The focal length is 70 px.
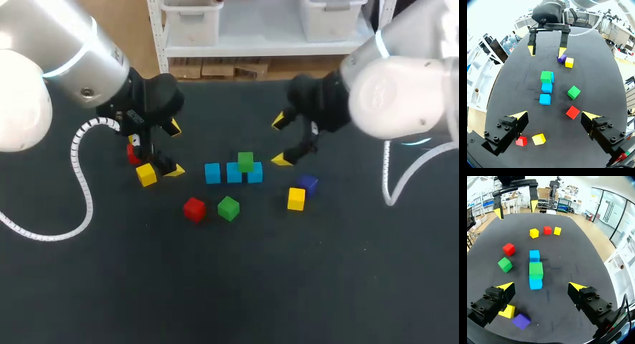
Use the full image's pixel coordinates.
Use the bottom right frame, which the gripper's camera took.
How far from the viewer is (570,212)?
3.44 meters

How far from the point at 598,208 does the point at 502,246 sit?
4634 millimetres

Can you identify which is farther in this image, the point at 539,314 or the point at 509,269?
the point at 509,269

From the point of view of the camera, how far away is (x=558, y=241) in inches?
13.00

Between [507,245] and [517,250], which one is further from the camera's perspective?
[517,250]

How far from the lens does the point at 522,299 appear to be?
161 millimetres

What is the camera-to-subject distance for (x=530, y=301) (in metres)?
0.16

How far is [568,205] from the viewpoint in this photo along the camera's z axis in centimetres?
313.2

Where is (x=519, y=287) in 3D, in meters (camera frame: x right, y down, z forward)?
(-0.084, 0.076, 0.179)

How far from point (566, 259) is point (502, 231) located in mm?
352

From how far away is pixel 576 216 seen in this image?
3199 millimetres

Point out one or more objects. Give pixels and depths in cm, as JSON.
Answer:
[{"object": "stacked green cube", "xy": [535, 269], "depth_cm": 15.7}]

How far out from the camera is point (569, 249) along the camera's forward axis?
0.31 metres

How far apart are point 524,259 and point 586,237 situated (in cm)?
39.4

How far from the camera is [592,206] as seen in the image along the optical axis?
3.01 m

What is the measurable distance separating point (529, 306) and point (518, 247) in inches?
8.28

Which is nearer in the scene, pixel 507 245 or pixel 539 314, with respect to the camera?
pixel 539 314

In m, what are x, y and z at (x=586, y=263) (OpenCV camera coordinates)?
(0.149, 0.016, 0.281)
